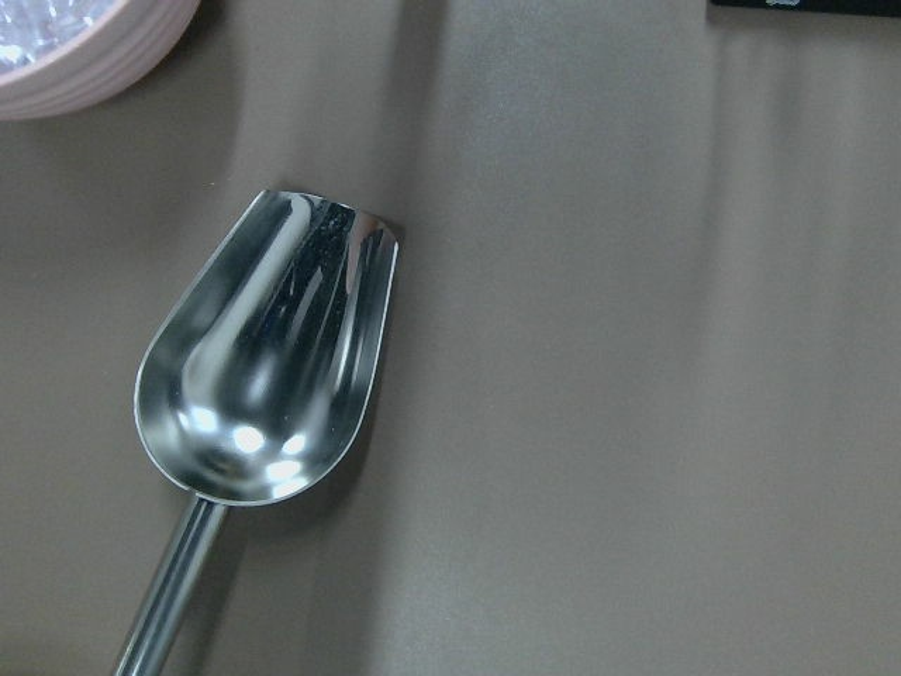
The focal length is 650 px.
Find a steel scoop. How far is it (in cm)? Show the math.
Position in the image: (258, 372)
Endpoints: (140, 369), (303, 488)
Apparent size = √((303 - 140)² + (488 - 369)²) = 202 px
Actual size ≈ 8.6 cm
Depth = focal length · actual size / apparent size = 650 · 8.6 / 202 = 27.7 cm
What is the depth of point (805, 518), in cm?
31.2
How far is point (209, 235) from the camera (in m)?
0.321
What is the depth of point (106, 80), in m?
0.266
